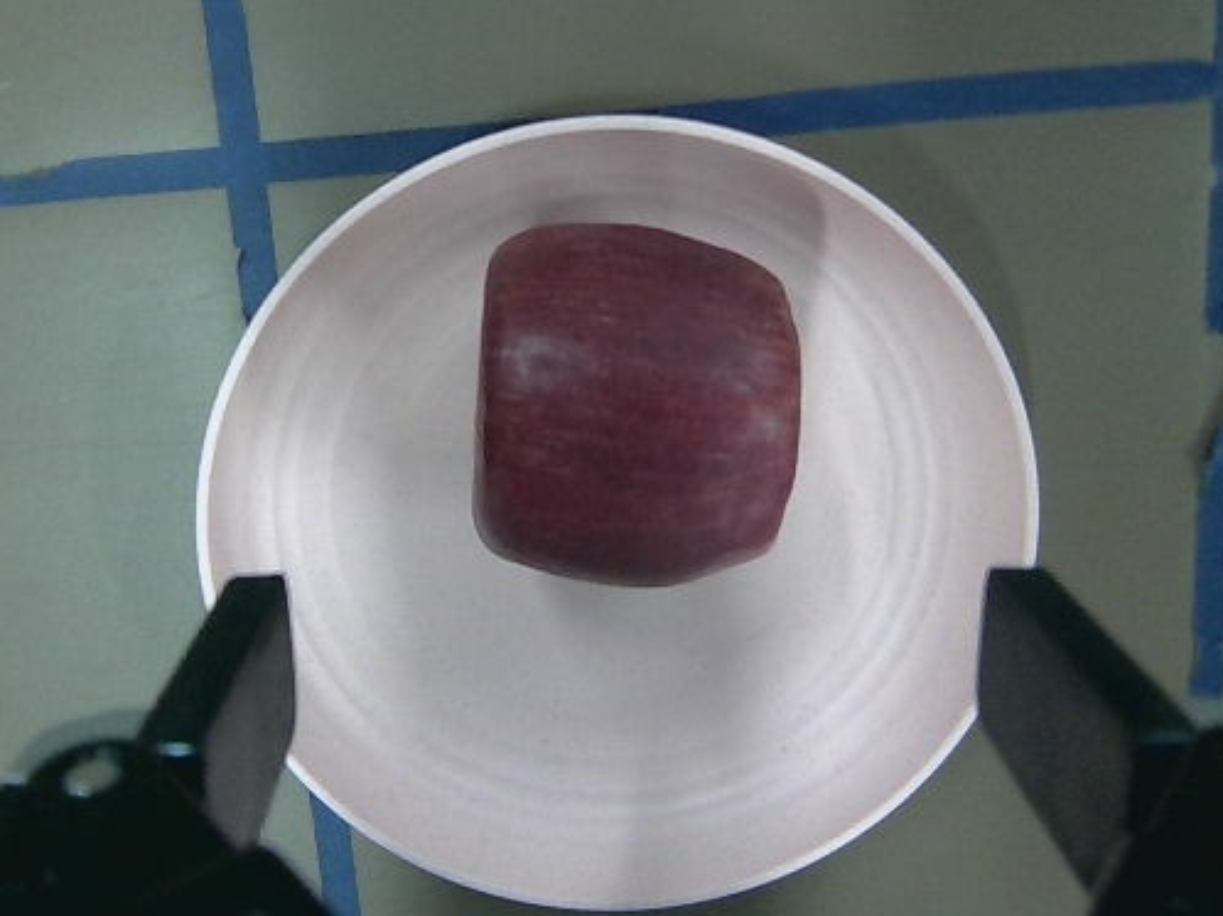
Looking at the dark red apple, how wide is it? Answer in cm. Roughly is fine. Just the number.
6
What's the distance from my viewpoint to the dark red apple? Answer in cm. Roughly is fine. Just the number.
21
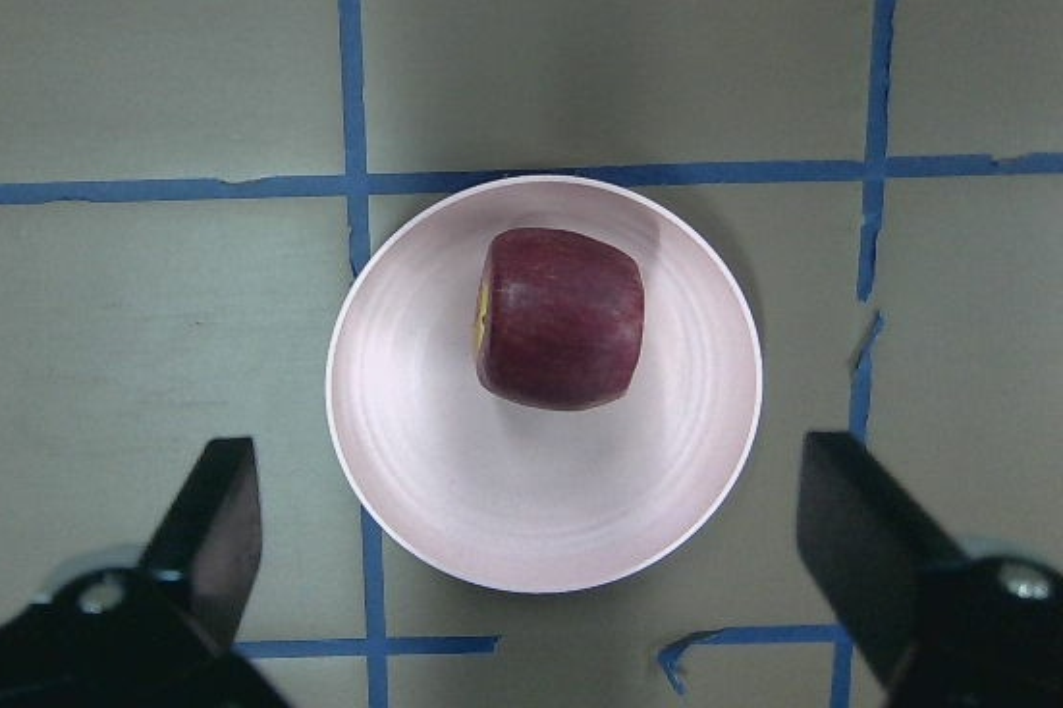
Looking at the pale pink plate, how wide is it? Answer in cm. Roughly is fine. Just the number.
20
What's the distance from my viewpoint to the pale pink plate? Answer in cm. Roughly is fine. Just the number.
44
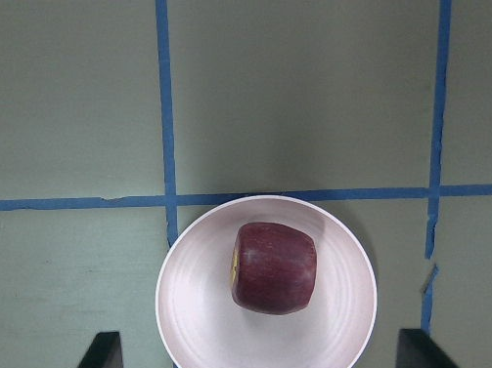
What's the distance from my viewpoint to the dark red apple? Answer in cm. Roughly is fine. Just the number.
35
